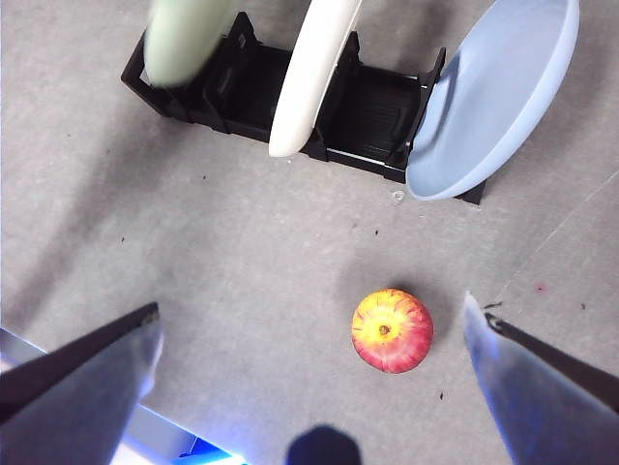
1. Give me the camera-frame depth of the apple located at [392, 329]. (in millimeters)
363 mm.
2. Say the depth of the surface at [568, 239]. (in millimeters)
405 mm.
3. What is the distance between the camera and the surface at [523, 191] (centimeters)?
42.6 cm.
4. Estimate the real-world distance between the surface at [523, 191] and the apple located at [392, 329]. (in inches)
7.6 in.
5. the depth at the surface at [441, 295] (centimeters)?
41.9 cm.
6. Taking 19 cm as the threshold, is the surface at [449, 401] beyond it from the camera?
Yep.
